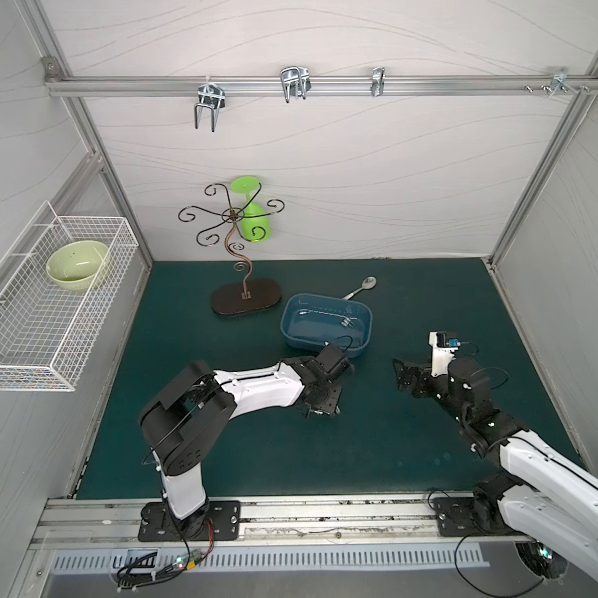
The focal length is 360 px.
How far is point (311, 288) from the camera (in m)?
1.157
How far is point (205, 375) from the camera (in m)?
0.499
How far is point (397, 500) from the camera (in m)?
0.787
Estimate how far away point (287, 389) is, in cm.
62.0
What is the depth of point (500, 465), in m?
0.599
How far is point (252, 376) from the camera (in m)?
0.565
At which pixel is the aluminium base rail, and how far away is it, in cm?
(267, 521), 76.1 cm
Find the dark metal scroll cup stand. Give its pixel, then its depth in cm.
(232, 302), 109.3 cm
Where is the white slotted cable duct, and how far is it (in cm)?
(427, 557), 71.5 cm
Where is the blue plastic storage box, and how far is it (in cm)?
(306, 320), 110.5 cm
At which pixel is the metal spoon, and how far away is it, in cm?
(369, 282), 116.2 cm
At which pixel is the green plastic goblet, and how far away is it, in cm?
(255, 227), 84.6 cm
